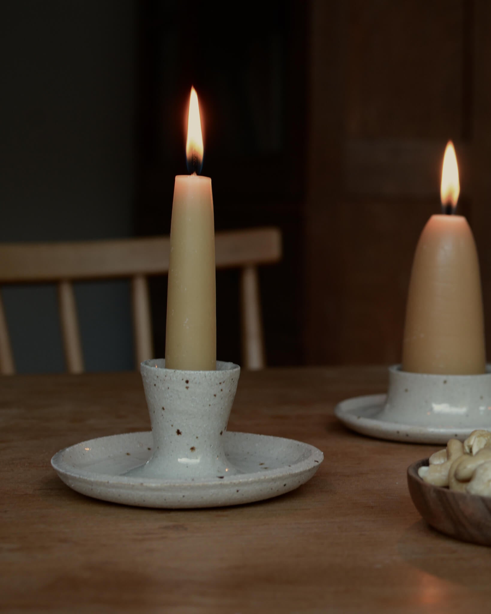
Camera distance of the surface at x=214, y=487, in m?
0.548 m.

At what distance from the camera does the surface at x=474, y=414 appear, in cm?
72.6 cm.

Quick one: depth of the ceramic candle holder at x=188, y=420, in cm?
59.1 cm.

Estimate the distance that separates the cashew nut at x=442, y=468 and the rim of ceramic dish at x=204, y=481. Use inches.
4.4 in.

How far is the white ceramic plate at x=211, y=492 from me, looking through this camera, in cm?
55.0 cm.

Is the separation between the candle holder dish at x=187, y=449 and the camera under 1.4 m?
Yes.

